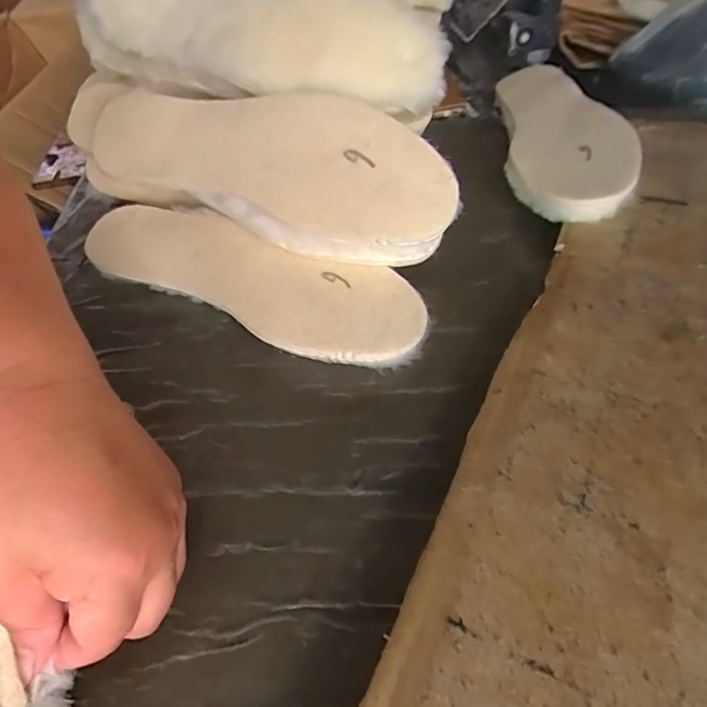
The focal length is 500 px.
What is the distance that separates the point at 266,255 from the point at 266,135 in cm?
8.4

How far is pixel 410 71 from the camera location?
35.3 centimetres

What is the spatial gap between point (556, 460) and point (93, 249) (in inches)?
14.26

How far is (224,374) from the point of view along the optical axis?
0.334m

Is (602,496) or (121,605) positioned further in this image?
(602,496)

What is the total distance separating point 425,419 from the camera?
0.306 m

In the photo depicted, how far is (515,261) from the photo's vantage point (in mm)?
387

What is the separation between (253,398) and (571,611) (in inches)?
8.26

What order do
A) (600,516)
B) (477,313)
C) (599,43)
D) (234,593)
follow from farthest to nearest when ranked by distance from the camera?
(599,43) → (477,313) → (234,593) → (600,516)

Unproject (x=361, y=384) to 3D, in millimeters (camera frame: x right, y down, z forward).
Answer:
(5, 20, 325)

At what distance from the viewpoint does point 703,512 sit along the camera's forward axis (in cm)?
20.5

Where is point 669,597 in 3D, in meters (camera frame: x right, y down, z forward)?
(0.116, 0.090, 0.184)

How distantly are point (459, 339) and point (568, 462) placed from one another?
0.131 metres

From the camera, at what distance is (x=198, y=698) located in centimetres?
22.3

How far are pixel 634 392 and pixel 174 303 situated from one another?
0.312 m

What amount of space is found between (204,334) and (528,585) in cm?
26.1

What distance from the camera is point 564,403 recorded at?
25.3 centimetres

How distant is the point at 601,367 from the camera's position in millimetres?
265

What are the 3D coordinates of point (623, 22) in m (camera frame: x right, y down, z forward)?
(0.288, -0.353, 0.531)

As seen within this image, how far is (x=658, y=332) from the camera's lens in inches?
10.92

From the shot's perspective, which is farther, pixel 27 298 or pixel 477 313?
pixel 477 313

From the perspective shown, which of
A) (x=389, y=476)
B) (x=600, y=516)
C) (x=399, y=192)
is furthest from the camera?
(x=399, y=192)
